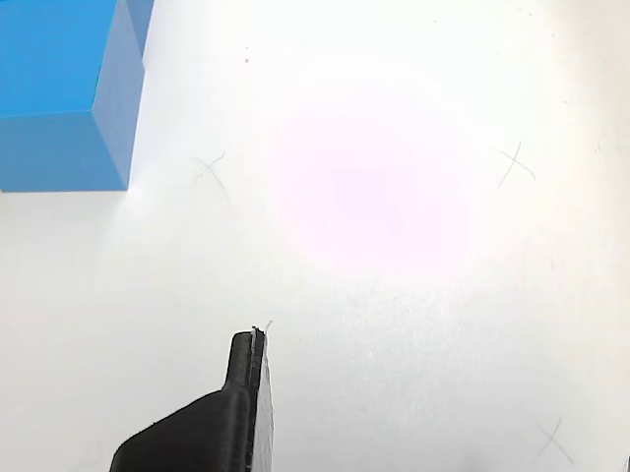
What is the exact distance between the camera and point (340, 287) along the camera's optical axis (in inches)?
8.36

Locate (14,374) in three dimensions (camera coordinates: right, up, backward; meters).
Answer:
(-0.104, -0.044, -0.193)

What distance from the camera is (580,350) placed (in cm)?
21.0

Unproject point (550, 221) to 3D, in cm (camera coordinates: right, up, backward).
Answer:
(7.6, 0.6, -22.6)

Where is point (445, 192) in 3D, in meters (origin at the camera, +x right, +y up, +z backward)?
(0.038, 0.016, -0.227)

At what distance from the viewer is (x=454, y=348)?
0.682 ft

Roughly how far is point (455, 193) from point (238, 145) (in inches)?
2.96

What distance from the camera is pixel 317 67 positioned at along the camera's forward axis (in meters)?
0.242

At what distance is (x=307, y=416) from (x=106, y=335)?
67mm

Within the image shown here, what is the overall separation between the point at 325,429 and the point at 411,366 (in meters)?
0.033

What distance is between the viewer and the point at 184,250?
0.213m

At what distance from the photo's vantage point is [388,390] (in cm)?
20.2

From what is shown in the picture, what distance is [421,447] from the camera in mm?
197

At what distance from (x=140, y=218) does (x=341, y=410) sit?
0.089 meters

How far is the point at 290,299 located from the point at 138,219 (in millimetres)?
57

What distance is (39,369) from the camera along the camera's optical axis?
0.637 feet

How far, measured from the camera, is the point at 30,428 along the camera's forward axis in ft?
0.615

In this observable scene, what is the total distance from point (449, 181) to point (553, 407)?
85 millimetres
